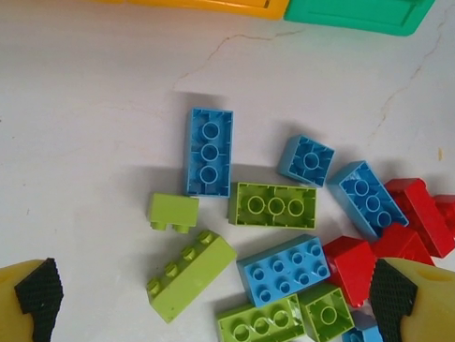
Q: If the image centre were the origin and the x-axis pointed left, would the red lego at (x=409, y=194)'s x value be negative or positive?
(A) negative (B) positive
A: A
Q: To carry something from the blue brick at (x=278, y=272) over to the red lego at (x=409, y=194), which direction in the camera image does the arm travel, right or left?
(A) right (B) left
A: A
Q: To switch this shot from landscape to portrait, suppose you rotate it a quarter turn to the left, counterclockwise. Would the blue brick at (x=278, y=272) then sit above or below the light green brick at (x=205, y=258)?
(A) below (B) above
A: B
Q: Ranking the objects by how close they appear to the image's bottom edge, closest first, does the light green brick at (x=205, y=258) rank above the red lego at (x=409, y=194)?
(A) yes (B) no
A: A
